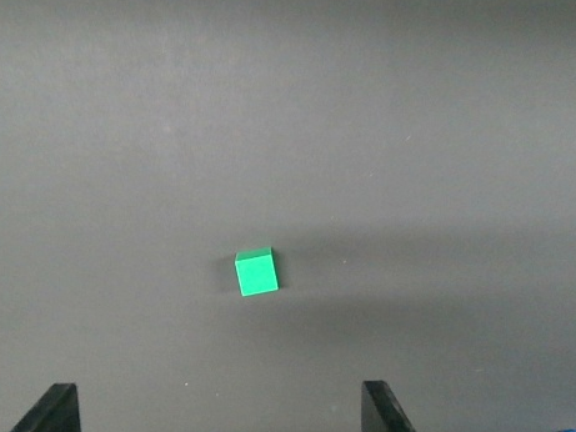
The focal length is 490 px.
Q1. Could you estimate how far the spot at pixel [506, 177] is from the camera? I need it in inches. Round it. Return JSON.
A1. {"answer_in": 19}

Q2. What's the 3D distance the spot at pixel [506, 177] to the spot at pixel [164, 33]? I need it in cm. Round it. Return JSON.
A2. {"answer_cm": 36}

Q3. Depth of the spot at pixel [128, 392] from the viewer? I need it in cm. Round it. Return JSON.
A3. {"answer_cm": 50}

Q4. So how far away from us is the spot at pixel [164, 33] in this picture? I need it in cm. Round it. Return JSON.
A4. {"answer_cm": 45}

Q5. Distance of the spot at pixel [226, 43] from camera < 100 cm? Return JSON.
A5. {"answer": true}

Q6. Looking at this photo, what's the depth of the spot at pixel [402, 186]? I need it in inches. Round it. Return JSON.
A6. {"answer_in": 19}

